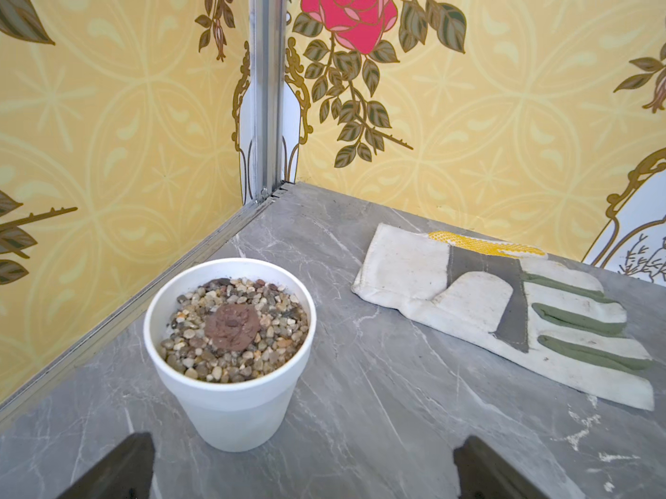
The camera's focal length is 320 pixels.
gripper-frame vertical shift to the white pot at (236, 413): Down: 0.042 m.
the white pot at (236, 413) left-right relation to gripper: Left.
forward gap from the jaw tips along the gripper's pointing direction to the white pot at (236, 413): 0.050 m.
